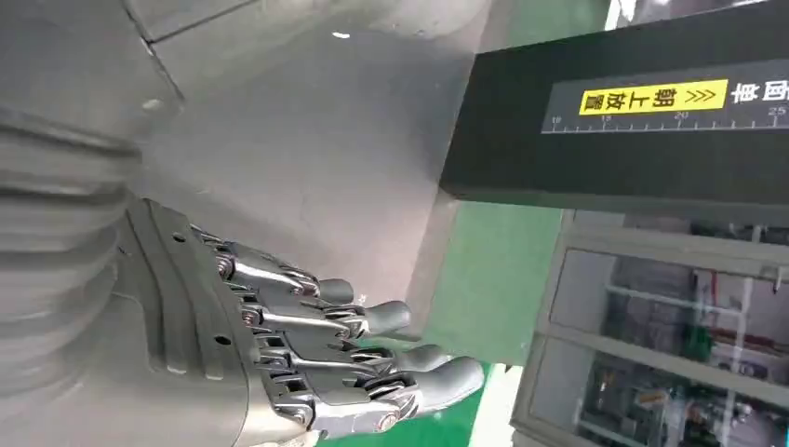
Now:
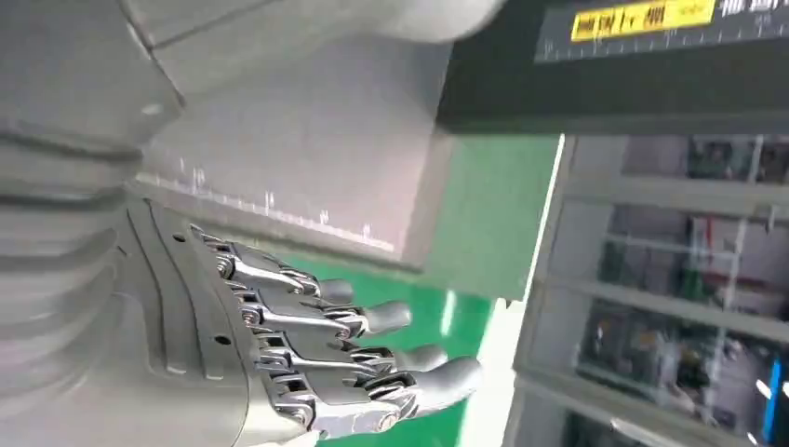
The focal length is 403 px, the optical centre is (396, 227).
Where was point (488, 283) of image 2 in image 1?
[488, 347]
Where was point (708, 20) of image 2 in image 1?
[720, 106]
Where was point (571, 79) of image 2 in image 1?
[579, 155]
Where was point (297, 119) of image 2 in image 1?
[294, 188]
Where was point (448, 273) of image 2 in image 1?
[448, 336]
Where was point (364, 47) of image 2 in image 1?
[368, 114]
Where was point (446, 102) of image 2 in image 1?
[449, 168]
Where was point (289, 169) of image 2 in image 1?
[283, 240]
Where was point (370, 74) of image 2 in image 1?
[374, 141]
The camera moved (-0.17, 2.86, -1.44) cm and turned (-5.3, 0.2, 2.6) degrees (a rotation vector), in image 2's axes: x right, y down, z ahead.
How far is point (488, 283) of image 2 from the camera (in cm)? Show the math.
In image 1: (488, 347)
Lens distortion: small
Corrected for the turn = (488, 347) rotated by (5.3, -0.2, -2.6) degrees = (489, 303)
Shift in y = 303 - 283 = 20 px
Pixels from centre = 303 - 227 = 76 px
Depth = (focal length * move down - pixels from centre * move ahead) / shift = (403 * 2.86 - 76 * (-1.44)) / 20 = (1152.58 - (-109.44)) / 20 = 1262.02 / 20 = 63.1 cm
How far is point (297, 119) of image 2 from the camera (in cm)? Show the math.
In image 1: (294, 188)
Lens distortion: small
Corrected for the turn = (294, 188) rotated by (5.3, -0.2, -2.6) degrees = (289, 155)
Shift in y = 155 - 119 = 36 px
Pixels from centre = 155 - 227 = -72 px
Depth = (focal length * move down - pixels from centre * move ahead) / shift = (403 * 2.86 - (-72) * (-1.44)) / 36 = (1152.58 - 103.68) / 36 = 1048.9 / 36 = 29.1 cm
